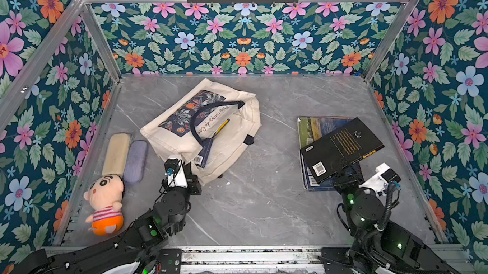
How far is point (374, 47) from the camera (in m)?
1.145
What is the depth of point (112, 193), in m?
0.813
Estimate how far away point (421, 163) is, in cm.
95.0
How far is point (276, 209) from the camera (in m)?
0.856
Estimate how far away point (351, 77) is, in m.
1.248
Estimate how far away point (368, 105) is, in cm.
112.7
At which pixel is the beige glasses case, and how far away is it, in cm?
(115, 160), 91.3 cm
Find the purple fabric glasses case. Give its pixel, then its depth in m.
(137, 151), 0.947 m
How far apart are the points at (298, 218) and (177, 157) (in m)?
0.444
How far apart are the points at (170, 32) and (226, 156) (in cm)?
55.2
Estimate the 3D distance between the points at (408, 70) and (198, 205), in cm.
92.2
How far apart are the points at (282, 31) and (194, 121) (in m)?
0.530
